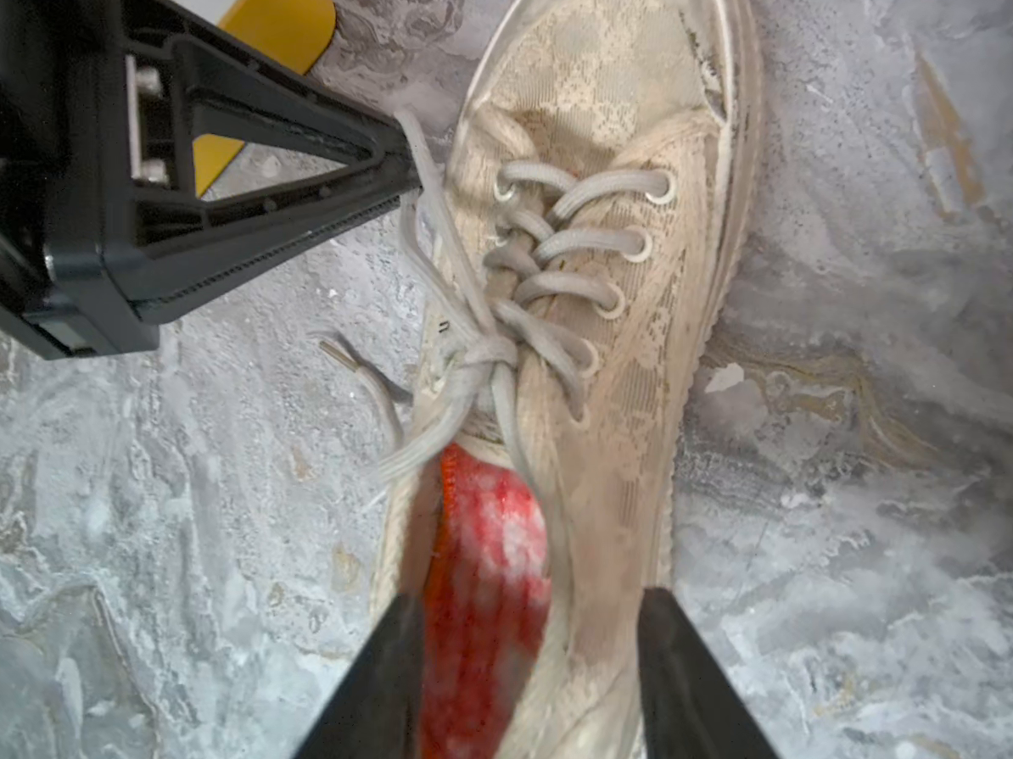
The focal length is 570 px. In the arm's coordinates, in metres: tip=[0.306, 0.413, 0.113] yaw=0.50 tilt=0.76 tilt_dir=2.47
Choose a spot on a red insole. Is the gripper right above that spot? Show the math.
Red insole: at (485, 573)
Where the gripper would land: (581, 589)
Error right in the image ≈ -0.030 m
Error up in the image ≈ -0.002 m
Image right, in the arm's axes = (cos(yaw), sin(yaw)) = (cos(0.50), sin(0.50)) = (0.878, 0.479)
Image up, in the arm's axes = (-sin(yaw), cos(yaw)) = (-0.479, 0.878)
Move = error right × image right + error up × image up = -0.030 × (0.878, 0.479) + (-0.002) × (-0.479, 0.878) = (-0.025, -0.016) m
Goal = tip + move = (0.306, 0.413) + (-0.025, -0.016) = (0.281, 0.397) m
Length of the move = √((-0.025)² + (-0.016)²) = 0.030 m
Lined up (within 0.02 m)? 0.030 ≥ 0.02, so no
